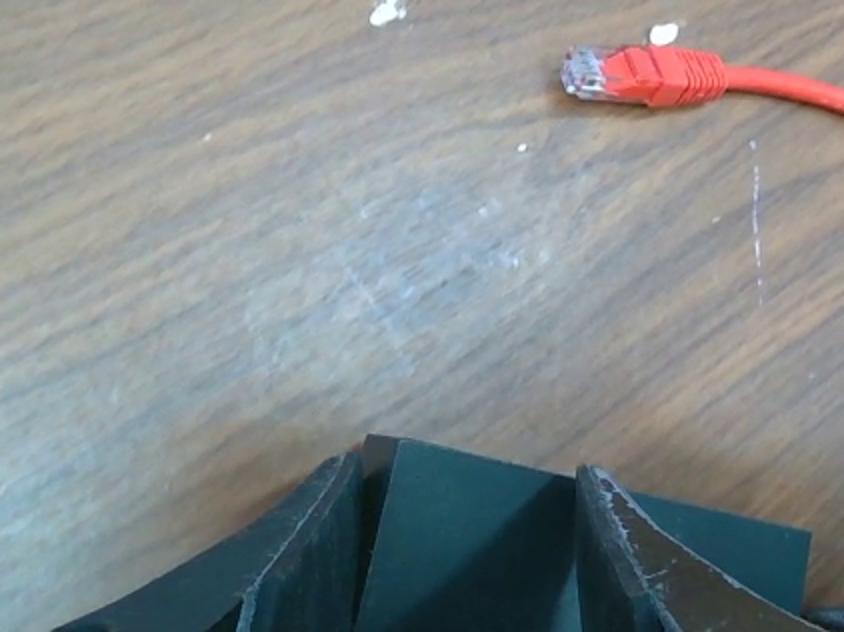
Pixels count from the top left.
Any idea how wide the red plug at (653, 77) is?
0.014 m
